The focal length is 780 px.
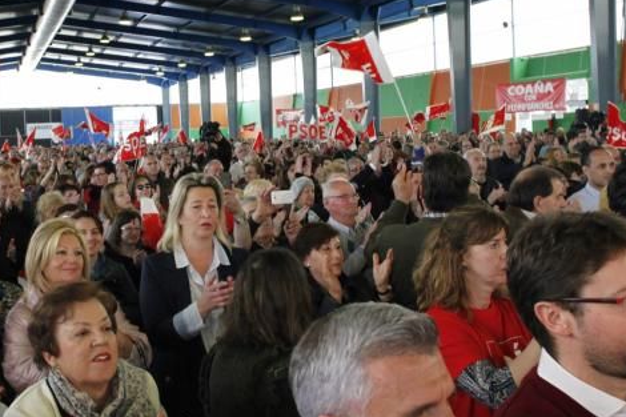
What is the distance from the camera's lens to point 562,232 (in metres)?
2.18

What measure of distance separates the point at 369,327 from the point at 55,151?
63.5ft

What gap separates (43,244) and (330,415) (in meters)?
2.84

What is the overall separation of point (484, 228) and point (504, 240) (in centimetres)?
10

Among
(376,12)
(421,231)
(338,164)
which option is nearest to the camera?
(421,231)

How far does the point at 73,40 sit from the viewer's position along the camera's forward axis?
40.1 m

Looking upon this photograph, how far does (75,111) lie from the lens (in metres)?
52.4

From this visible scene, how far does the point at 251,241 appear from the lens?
606 cm

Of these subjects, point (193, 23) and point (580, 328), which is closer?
point (580, 328)

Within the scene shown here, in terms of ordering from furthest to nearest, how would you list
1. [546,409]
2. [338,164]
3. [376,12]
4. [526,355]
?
[376,12] → [338,164] → [526,355] → [546,409]

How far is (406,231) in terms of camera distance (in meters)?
4.59

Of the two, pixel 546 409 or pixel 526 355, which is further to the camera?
pixel 526 355

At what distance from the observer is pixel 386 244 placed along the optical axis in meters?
4.71

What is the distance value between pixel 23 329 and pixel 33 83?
52.2 metres

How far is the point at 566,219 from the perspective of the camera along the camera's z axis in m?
2.24

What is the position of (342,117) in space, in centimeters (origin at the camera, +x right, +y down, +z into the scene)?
(62, -196, 1692)

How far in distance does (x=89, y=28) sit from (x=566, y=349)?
1436 inches

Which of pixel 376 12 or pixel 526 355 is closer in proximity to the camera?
pixel 526 355

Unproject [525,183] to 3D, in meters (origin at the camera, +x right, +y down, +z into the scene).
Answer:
(1.39, -0.18, 5.35)

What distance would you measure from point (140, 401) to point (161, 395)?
1.59 m

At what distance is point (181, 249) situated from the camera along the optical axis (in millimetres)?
4595

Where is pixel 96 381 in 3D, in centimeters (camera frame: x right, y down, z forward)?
(-74, 59, 265)

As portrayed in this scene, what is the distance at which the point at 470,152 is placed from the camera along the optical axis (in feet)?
32.0
